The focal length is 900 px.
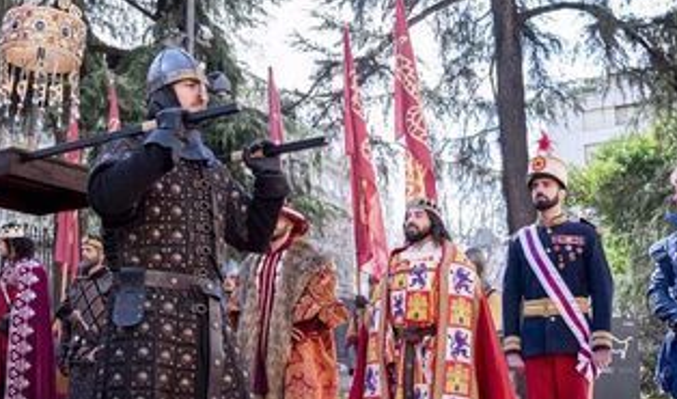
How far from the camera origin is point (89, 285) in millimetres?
6086

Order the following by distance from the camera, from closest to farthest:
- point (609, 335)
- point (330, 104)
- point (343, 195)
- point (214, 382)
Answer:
point (214, 382) < point (609, 335) < point (330, 104) < point (343, 195)

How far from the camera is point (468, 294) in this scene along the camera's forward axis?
548 cm

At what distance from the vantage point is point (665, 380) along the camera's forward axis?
4614mm

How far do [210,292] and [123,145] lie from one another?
63cm

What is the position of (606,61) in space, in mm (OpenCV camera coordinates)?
(3915, -2017, 14189)

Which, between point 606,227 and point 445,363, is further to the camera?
point 606,227

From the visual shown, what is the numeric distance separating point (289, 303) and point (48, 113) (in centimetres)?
872

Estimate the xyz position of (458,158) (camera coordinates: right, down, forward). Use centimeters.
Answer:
(198, -67, 1570)

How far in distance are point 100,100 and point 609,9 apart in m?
7.37

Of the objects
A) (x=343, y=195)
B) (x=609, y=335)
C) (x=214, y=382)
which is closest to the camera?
(x=214, y=382)

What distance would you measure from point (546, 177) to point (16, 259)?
4.44 meters

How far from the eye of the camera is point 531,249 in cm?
515

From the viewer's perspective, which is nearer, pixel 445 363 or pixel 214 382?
pixel 214 382

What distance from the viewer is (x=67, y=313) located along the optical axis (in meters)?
6.26

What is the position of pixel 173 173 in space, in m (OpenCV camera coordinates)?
(-0.57, -0.09, 3.09)

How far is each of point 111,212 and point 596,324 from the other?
2.97 metres

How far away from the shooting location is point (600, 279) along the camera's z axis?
4.99m

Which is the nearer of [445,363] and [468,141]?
[445,363]

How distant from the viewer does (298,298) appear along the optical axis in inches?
233

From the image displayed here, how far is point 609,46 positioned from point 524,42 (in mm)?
1507

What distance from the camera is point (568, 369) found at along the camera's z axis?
490 cm

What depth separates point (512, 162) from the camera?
13.4 metres
